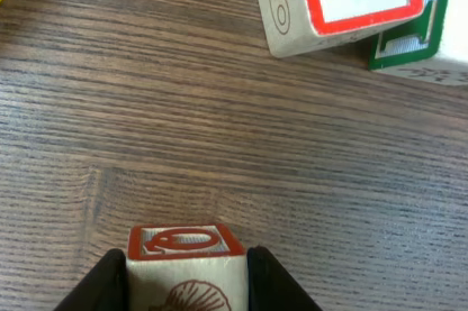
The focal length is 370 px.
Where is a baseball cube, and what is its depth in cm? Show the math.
Pixel: (186, 259)
Opposite edges: (128, 282), (246, 282)
Size in pixels = 246 - 128 = 118 px
Real size ≈ 2.6 cm
Distance from the camera = focal length · real size / size in pixels = 370 · 2.6 / 118 = 8.2 cm
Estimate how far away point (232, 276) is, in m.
0.082
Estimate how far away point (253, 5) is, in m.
0.116
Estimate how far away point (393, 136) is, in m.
0.123
